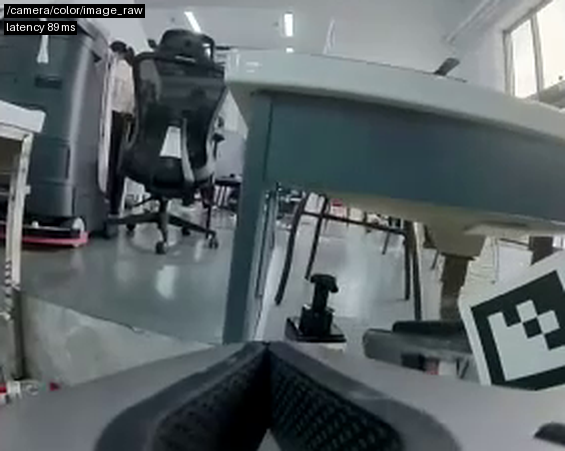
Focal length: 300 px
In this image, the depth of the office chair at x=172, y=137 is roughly 141.8 centimeters.
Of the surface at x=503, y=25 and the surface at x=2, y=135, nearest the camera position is the surface at x=2, y=135.
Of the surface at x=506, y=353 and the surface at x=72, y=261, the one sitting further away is the surface at x=72, y=261.
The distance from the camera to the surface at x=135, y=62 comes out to 128.6 centimeters.
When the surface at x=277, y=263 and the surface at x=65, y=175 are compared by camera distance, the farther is the surface at x=277, y=263.
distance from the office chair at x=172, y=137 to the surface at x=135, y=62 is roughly 43.1 centimeters
